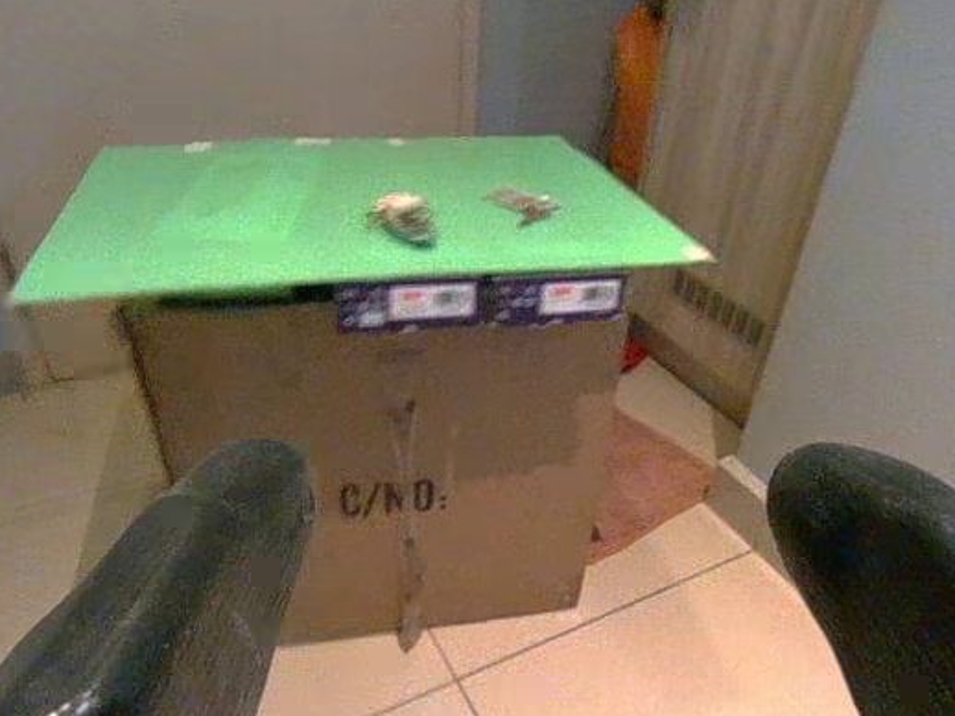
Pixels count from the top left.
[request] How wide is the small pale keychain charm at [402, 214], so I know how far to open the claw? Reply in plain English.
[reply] The small pale keychain charm at [402, 214] is approximately 63 millimeters in width.
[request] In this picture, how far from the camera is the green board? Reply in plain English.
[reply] The green board lies at roughly 738 millimeters from the camera.
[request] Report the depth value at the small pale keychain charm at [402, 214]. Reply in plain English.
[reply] Looking through the camera, the small pale keychain charm at [402, 214] is about 714 millimeters away.
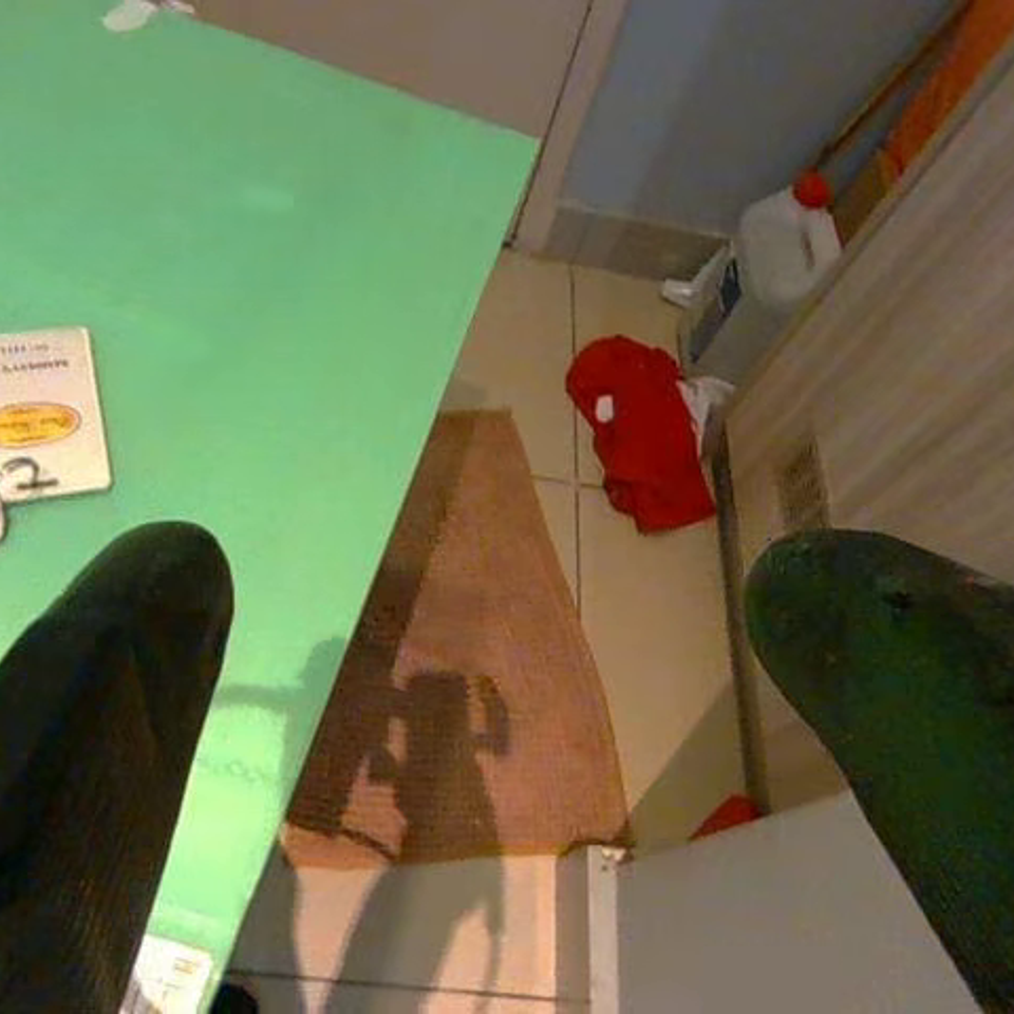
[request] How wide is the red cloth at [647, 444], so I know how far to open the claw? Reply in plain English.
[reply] The red cloth at [647, 444] is approximately 114 millimeters in width.
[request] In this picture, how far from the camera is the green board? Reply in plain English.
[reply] The green board lies at roughly 403 millimeters from the camera.
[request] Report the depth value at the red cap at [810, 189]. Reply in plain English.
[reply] Looking through the camera, the red cap at [810, 189] is about 899 millimeters away.
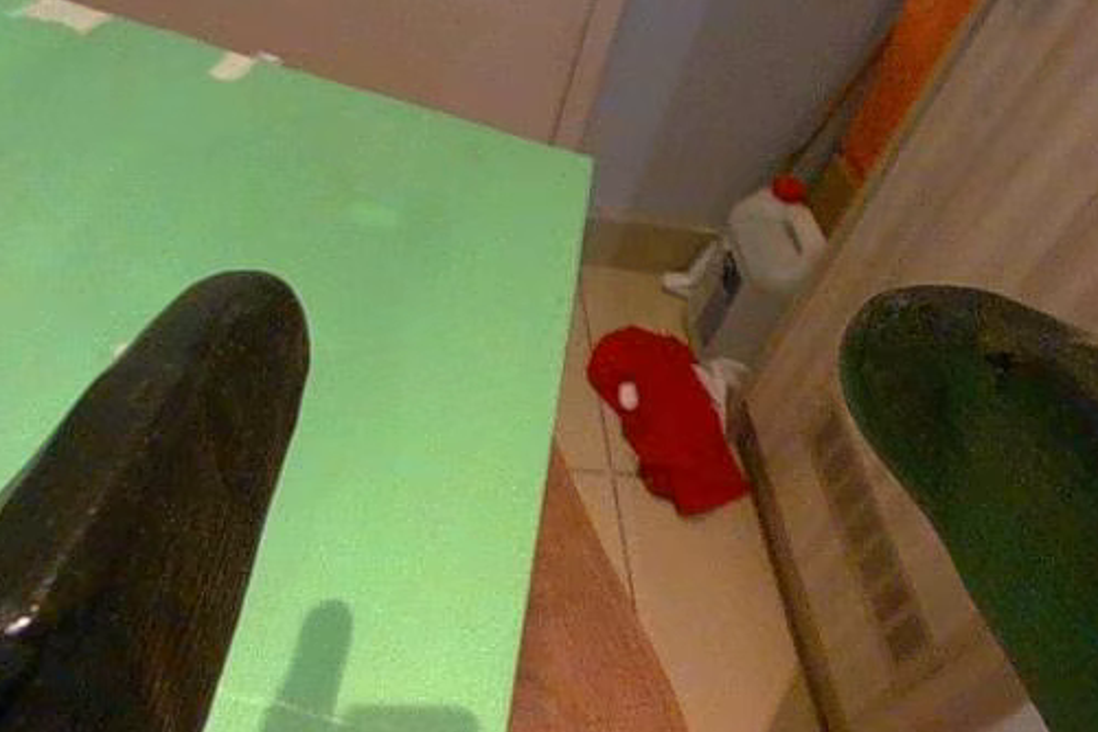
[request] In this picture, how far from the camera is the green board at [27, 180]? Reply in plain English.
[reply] The green board at [27, 180] lies at roughly 440 millimeters from the camera.
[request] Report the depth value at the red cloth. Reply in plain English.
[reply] Looking through the camera, the red cloth is about 1012 millimeters away.
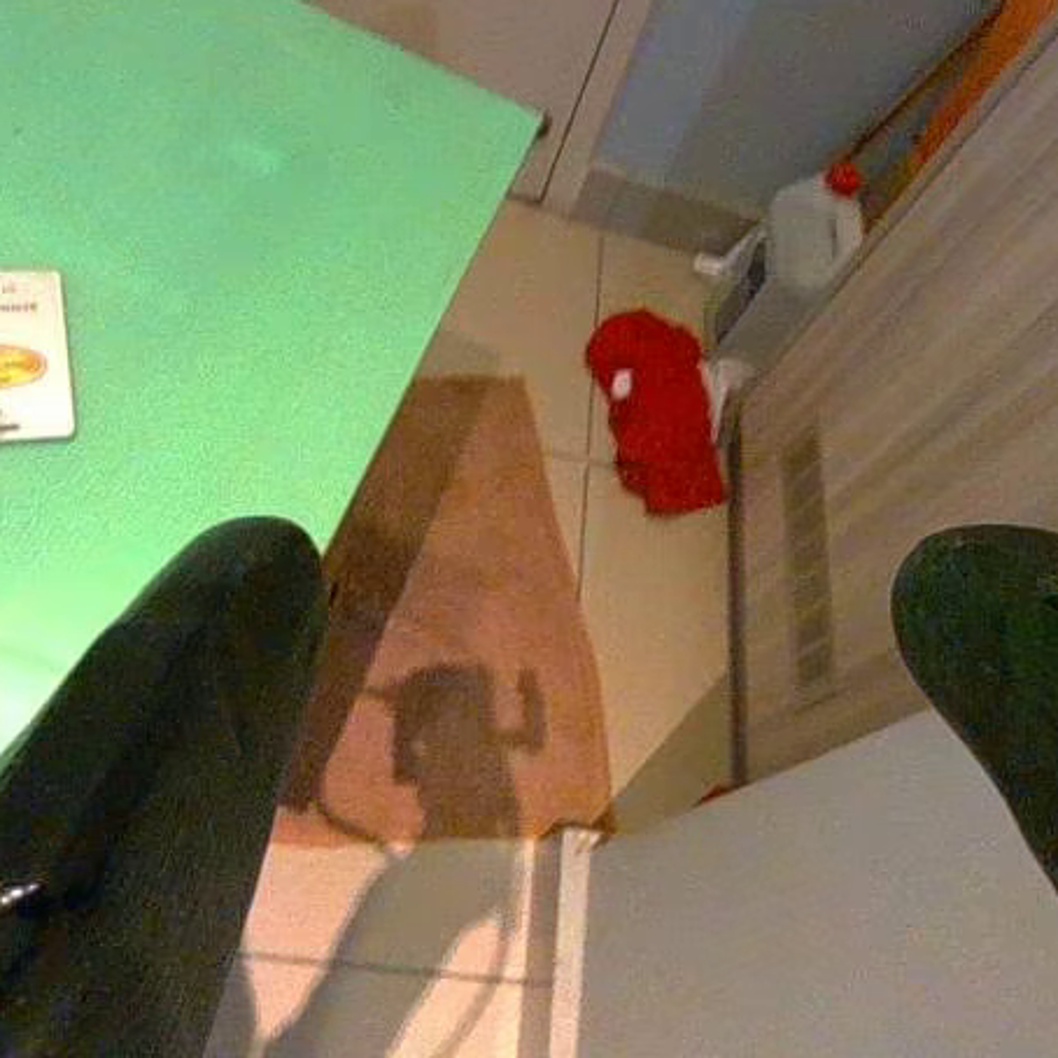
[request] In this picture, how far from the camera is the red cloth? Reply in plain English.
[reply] The red cloth lies at roughly 1032 millimeters from the camera.
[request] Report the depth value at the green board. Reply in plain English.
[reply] Looking through the camera, the green board is about 440 millimeters away.
